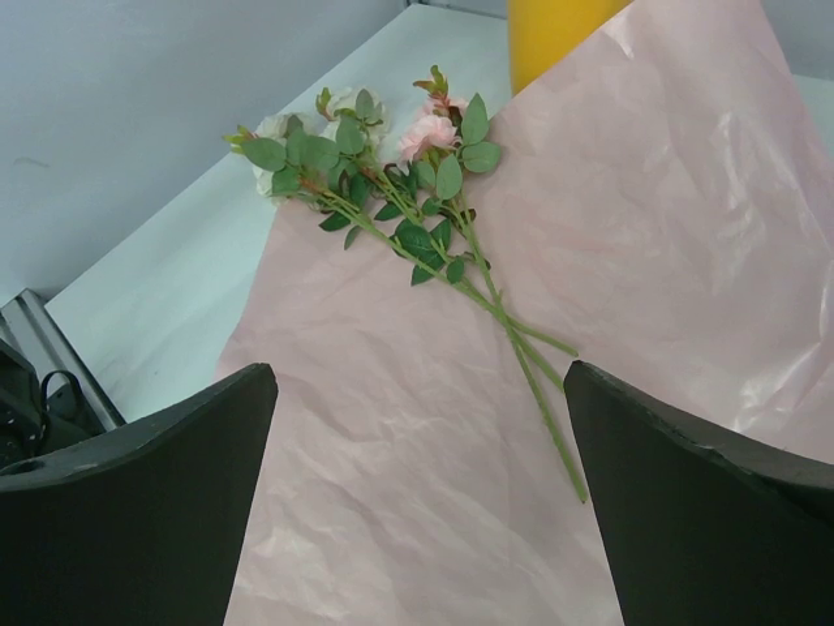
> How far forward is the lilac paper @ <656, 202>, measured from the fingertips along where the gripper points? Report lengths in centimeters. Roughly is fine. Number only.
26
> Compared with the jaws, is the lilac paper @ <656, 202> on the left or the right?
right
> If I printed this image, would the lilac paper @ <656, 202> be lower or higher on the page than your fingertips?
higher
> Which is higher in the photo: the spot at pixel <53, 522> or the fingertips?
the fingertips
